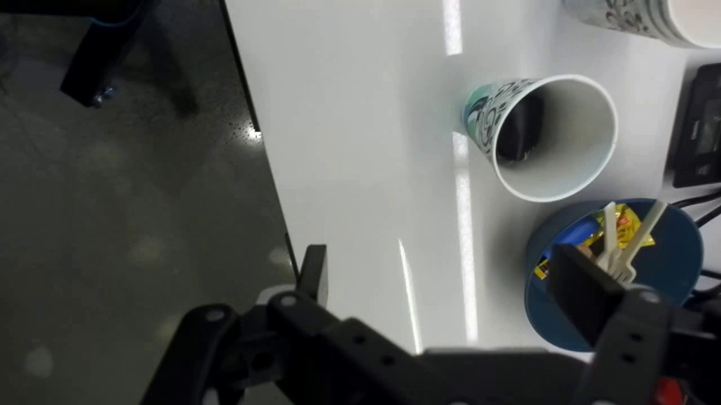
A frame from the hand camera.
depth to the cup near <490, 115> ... 0.30 m.
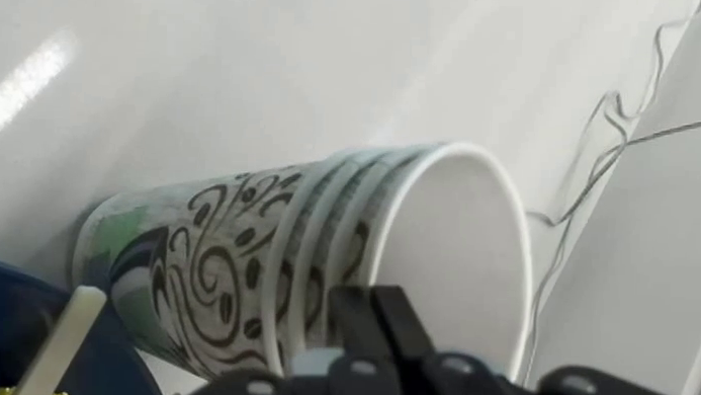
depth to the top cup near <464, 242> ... 0.23 m.
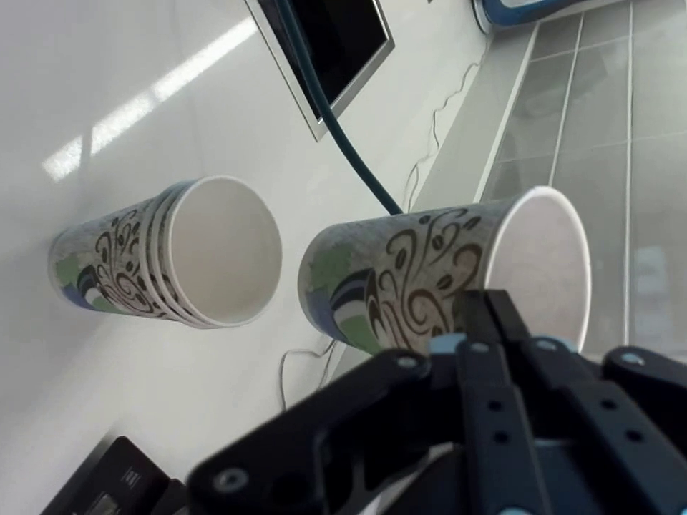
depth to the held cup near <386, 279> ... 0.21 m.
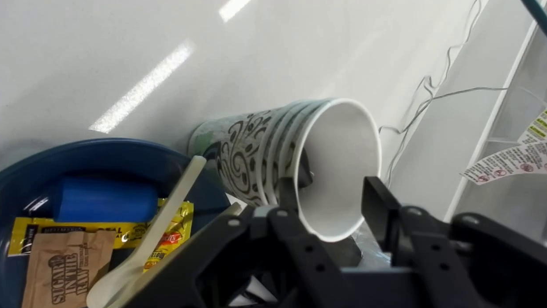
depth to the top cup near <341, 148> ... 0.23 m.
